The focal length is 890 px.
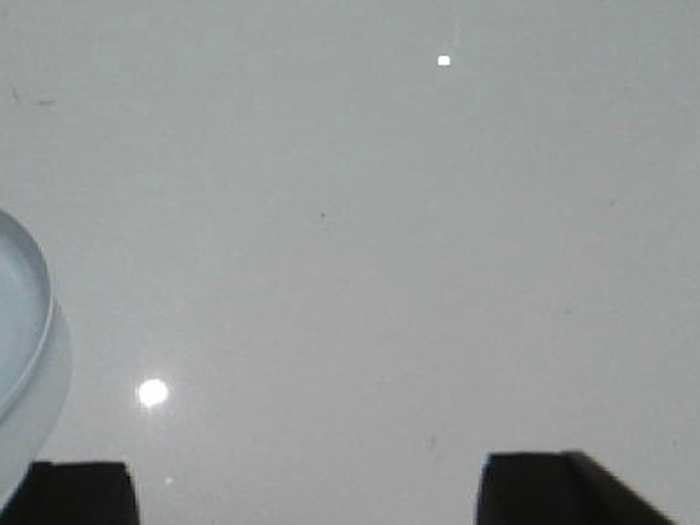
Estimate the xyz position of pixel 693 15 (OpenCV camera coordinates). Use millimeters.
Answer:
(232, -167, 631)

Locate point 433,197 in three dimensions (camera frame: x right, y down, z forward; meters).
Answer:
(0.047, -0.037, 0.511)

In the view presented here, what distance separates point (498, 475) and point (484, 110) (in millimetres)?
474

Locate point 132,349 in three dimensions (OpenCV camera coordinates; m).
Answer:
(-0.109, 0.043, 0.437)

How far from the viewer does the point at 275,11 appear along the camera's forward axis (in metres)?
0.623

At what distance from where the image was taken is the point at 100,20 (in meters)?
0.610

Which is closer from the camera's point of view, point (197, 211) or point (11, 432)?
point (11, 432)

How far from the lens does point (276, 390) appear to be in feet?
1.391

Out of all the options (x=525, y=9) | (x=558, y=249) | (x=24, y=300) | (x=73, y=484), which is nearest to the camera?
(x=73, y=484)

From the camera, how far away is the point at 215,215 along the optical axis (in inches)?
19.55

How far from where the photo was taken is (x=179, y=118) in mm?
548

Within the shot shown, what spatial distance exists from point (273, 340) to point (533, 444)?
133 mm

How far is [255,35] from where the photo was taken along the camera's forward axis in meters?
0.604

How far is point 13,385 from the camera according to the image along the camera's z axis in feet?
1.349

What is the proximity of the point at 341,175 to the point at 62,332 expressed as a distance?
7.19 inches

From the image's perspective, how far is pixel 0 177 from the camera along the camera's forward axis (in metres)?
0.511

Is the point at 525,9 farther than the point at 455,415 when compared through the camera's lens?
Yes

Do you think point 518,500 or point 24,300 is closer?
point 518,500

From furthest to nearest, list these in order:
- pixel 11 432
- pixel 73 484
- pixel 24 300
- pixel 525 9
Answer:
pixel 525 9
pixel 24 300
pixel 11 432
pixel 73 484

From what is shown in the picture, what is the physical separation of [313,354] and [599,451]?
0.457ft

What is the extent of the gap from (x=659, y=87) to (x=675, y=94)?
11 millimetres

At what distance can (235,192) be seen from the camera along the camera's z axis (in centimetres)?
50.8

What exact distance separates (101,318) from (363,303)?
13.5 centimetres
